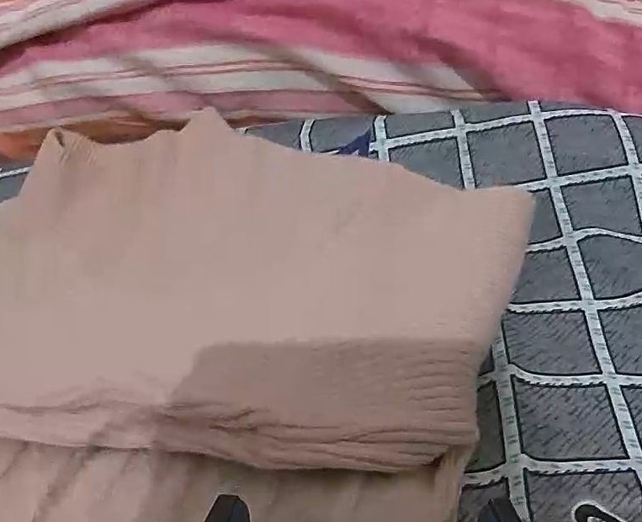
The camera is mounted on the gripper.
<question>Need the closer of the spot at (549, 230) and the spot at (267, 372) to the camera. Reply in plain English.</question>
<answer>The spot at (267, 372) is nearer.</answer>
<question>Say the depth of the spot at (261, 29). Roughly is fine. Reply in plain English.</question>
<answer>295 mm.</answer>
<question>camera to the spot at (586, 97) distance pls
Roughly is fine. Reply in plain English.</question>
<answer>About 248 mm.</answer>
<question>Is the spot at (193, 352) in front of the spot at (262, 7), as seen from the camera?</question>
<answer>yes</answer>
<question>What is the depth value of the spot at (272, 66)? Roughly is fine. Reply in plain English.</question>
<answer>Close to 304 mm.</answer>
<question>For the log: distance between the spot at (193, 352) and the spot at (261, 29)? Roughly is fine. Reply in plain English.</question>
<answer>Estimated: 216 mm.</answer>
